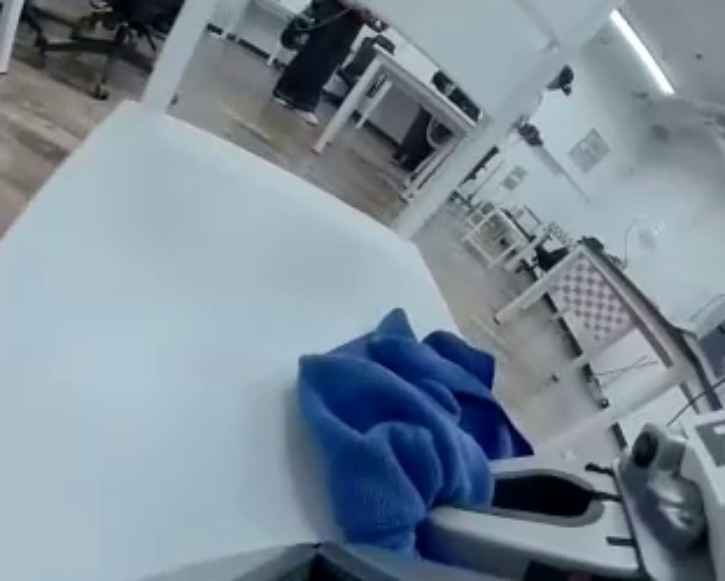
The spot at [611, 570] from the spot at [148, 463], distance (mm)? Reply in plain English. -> About 185 mm.
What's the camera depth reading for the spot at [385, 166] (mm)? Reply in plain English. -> Close to 3523 mm.
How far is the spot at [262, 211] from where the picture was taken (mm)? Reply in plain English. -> 298 mm, roughly.
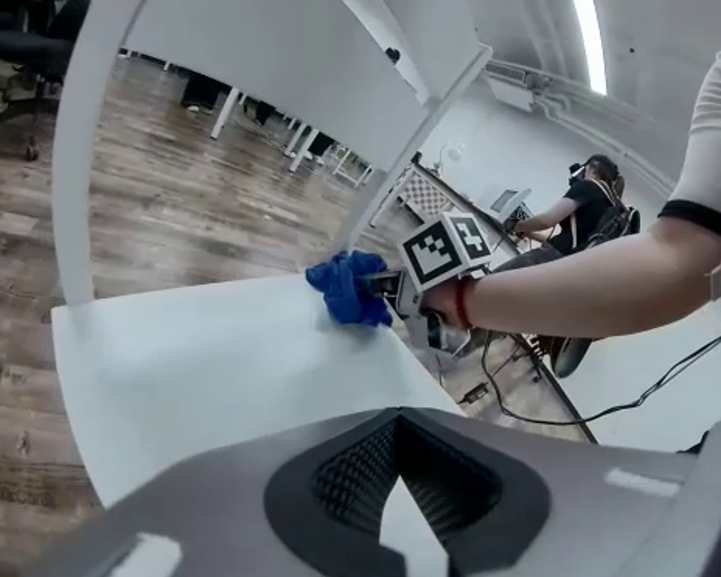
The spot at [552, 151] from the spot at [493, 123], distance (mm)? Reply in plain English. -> About 1248 mm.
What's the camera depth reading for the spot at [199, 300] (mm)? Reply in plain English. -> Close to 223 mm.
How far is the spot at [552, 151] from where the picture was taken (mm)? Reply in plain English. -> 2568 mm, roughly.
